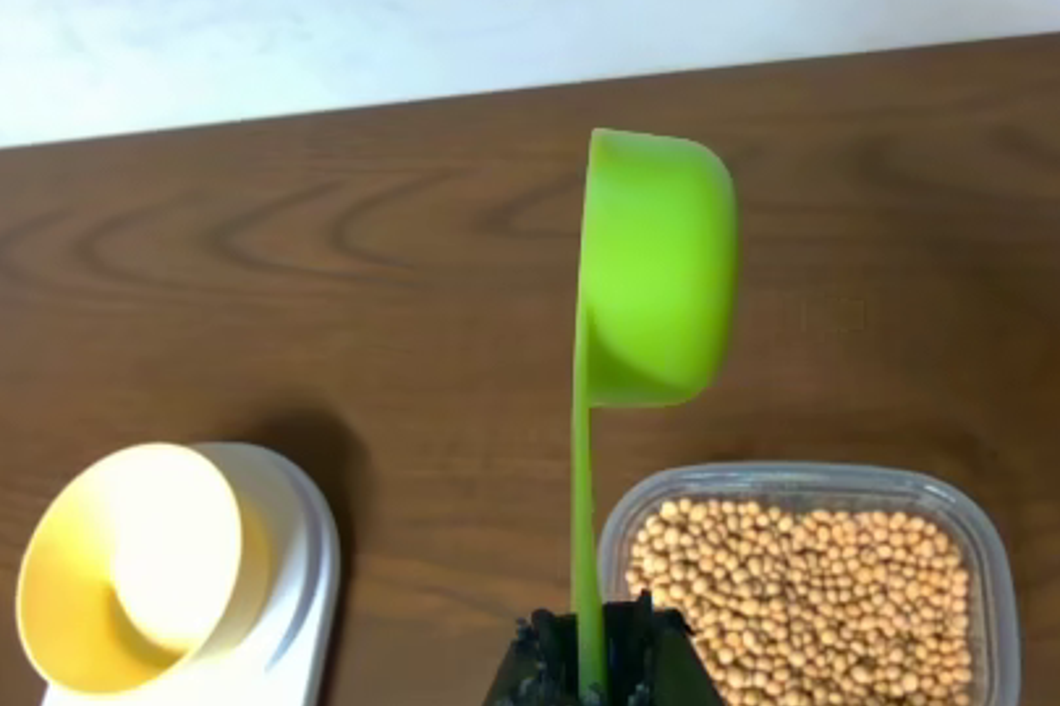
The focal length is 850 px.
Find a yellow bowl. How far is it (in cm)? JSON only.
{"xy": [137, 568], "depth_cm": 43.7}
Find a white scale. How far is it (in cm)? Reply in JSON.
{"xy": [310, 634], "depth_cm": 42.7}
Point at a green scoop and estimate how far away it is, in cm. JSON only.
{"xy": [655, 260], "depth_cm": 13.1}
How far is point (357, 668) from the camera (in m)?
0.437
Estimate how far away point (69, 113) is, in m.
0.630
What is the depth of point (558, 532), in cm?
44.3
